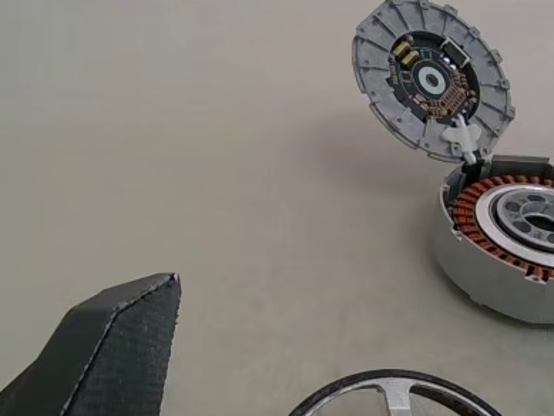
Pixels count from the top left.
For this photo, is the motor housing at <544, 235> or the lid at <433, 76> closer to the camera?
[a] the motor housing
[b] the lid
a
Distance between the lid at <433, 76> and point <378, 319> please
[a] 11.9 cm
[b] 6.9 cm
a
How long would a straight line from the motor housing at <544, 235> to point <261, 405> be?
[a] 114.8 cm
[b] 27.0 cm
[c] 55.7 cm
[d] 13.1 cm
d
